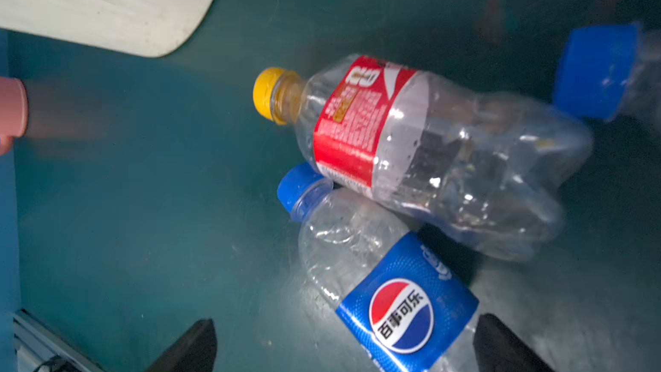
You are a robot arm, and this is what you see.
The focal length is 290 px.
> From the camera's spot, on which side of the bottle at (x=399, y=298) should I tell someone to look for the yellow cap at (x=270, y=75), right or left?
left
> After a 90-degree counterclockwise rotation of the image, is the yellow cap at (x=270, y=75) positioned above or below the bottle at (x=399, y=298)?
below
